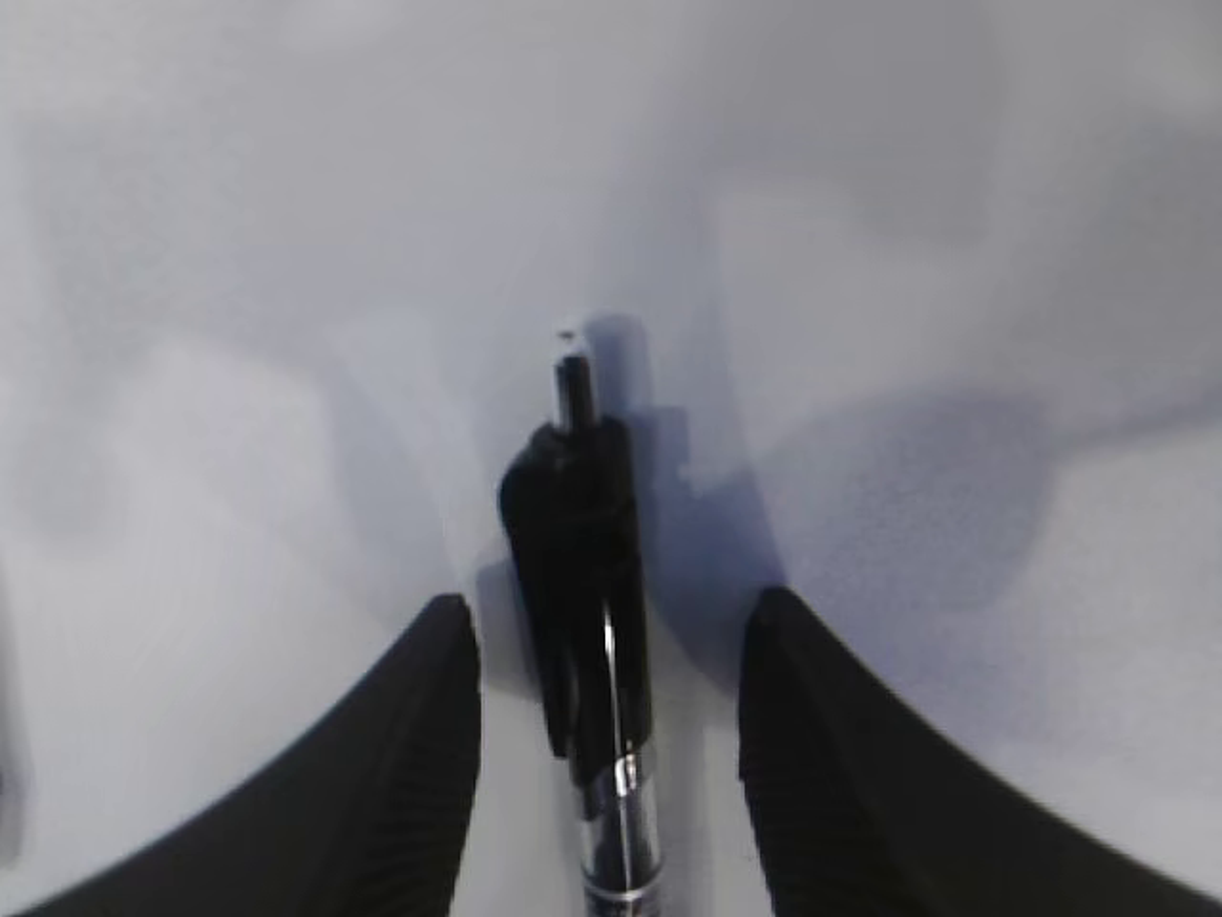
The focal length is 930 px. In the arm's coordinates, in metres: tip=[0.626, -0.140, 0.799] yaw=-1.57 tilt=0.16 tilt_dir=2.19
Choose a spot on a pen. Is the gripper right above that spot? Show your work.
Pen: pixel (566, 491)
Going straight down, the gripper lands at: (605, 619)
Offset right in the image ≈ -0.004 m
Offset up in the image ≈ 0.023 m
Image right, in the arm's axes = (cos(yaw), sin(yaw)) = (cos(-1.57), sin(-1.57)) = (0.001, -1.000)
Image up, in the arm's axes = (-sin(yaw), cos(yaw)) = (1.000, 0.001)
Move = offset right · image right + offset up · image up = -0.004 · (0.001, -1.000) + 0.023 · (1.000, 0.001) = (0.023, 0.004) m
New position = tip + move = (0.626, -0.140) + (0.023, 0.004) = (0.649, -0.136) m
Distance to move = √(0.023² + 0.004²) = 0.023 m
Lined up (within 0.02 m)? 0.023 ≥ 0.02, so no
